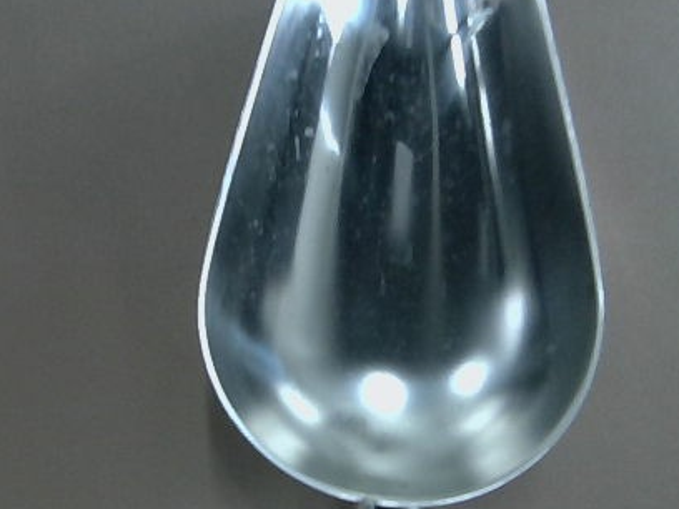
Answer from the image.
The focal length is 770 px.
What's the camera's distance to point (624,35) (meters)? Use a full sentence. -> From the viewpoint of this photo, point (624,35) is 0.231 m away.
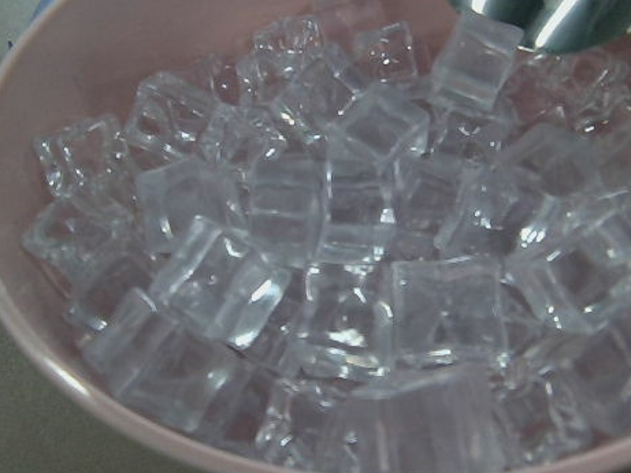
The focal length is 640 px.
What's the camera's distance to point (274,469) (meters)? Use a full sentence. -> From the viewpoint of this photo, point (274,469) is 0.101 m away.
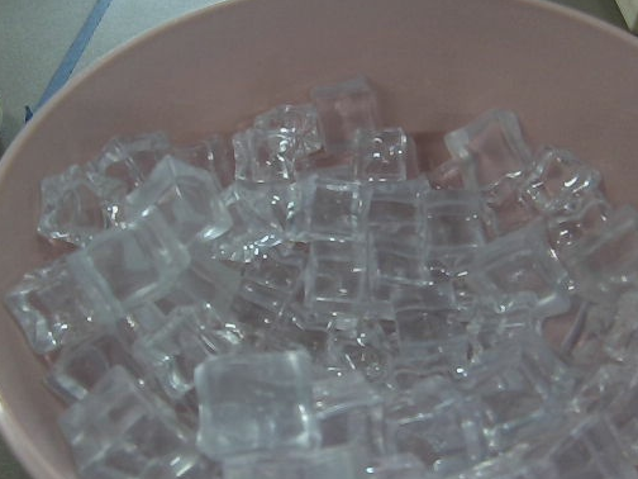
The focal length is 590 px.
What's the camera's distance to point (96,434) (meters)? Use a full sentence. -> From the viewpoint of this photo, point (96,434) is 0.124 m away.
